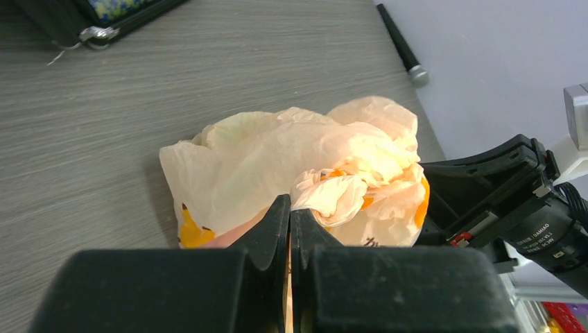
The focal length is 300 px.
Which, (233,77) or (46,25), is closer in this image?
(46,25)

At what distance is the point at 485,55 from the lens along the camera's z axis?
2.071 feet

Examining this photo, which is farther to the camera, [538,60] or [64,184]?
[538,60]

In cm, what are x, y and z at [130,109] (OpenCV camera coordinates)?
(-18.4, -6.4, 33.4)

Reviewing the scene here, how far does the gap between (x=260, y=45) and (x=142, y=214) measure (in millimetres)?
312

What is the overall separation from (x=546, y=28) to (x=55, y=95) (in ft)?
2.543

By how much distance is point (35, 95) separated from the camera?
0.942 feet

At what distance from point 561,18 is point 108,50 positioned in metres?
0.733

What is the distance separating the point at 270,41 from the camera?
492 millimetres

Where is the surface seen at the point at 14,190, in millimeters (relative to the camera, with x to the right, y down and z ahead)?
(-244, 20, 259)

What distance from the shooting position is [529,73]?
23.11 inches

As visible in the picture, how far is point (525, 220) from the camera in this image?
238 millimetres

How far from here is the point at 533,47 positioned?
571mm

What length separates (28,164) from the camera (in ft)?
0.885

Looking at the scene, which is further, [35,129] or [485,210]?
[35,129]

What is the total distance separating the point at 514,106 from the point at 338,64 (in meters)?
0.383

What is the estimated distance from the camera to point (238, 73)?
0.435 metres

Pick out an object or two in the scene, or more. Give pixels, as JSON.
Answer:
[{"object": "bag", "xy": [278, 155]}]
